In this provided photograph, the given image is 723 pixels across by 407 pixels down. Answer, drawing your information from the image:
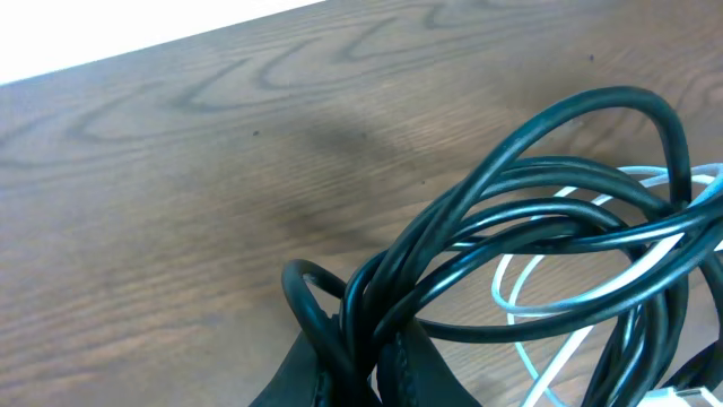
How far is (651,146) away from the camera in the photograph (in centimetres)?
43.5

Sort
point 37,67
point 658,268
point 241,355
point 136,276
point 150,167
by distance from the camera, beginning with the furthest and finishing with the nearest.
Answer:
1. point 37,67
2. point 150,167
3. point 136,276
4. point 241,355
5. point 658,268

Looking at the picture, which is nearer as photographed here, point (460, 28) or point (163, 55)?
point (163, 55)

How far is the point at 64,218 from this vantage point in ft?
1.15

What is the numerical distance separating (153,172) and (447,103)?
33.7 centimetres

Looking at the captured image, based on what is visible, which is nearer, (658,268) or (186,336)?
(658,268)

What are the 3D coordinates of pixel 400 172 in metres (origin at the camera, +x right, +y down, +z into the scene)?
(0.039, -0.034, 0.397)

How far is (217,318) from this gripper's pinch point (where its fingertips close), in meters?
0.27

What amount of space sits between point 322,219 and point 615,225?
0.29m

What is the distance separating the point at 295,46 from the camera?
463mm

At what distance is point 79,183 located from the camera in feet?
1.21

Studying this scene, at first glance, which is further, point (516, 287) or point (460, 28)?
point (460, 28)

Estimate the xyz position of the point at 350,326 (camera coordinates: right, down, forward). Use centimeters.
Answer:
(-0.3, 2.9, 8.7)

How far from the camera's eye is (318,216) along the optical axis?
14.57 inches

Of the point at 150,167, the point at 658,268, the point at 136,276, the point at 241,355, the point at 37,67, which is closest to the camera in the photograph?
the point at 658,268

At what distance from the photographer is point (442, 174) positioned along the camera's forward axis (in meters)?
0.40

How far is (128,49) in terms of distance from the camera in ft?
1.44

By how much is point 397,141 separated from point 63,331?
0.36 m

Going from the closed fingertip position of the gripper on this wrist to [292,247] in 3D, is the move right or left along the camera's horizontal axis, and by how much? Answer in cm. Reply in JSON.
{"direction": "left", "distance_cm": 6.9}

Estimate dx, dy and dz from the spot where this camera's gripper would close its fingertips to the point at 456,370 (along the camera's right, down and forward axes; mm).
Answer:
(82, 112, 225)

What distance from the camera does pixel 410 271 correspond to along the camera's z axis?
8.9 cm

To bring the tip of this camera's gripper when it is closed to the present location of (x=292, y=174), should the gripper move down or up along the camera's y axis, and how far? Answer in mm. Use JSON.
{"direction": "up", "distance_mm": 64}

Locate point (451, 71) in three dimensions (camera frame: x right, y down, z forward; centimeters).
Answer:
(11.0, -16.7, 46.3)

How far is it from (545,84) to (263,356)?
0.45m

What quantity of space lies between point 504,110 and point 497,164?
1.284ft

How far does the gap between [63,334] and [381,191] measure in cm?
31.1

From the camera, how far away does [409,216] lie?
376 mm
